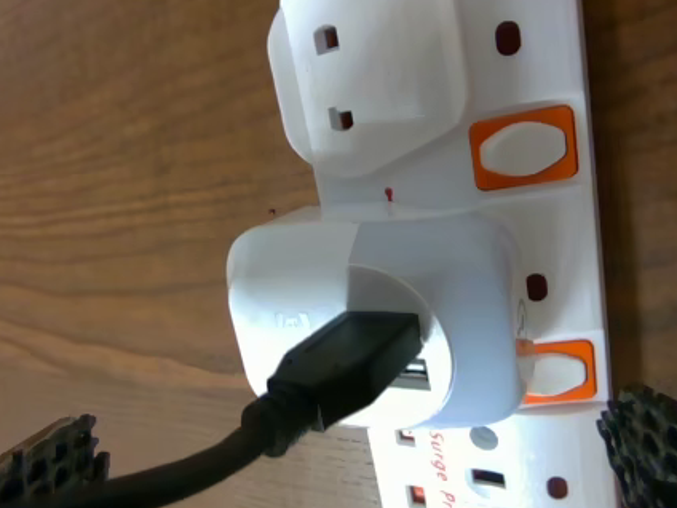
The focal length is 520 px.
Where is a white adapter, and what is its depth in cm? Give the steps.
Pixel: (427, 63)
Opposite edges: (229, 273), (597, 247)
Size in pixels = sqrt((597 - 229)^2 + (273 - 247)^2) = 369 px
Physical size ≈ 8.3 cm
Distance from the camera = focal length * physical size / size in pixels = 520 * 8.3 / 369 = 11.7 cm
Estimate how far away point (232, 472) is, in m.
0.07
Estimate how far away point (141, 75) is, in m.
0.19
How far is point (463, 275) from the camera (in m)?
0.10
